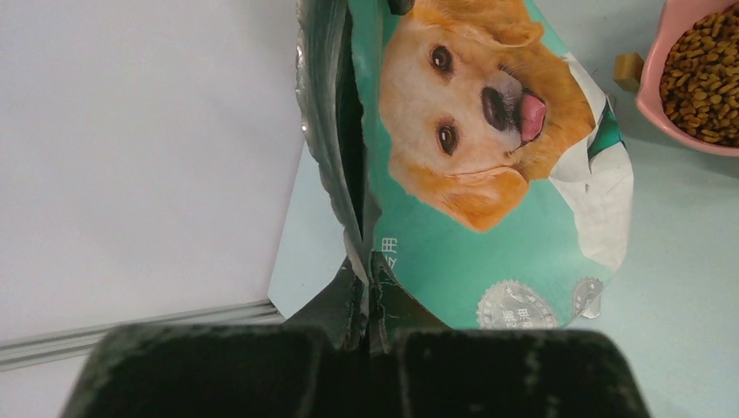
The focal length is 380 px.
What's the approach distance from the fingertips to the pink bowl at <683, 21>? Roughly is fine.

0.21 metres

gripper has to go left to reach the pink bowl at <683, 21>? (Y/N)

N

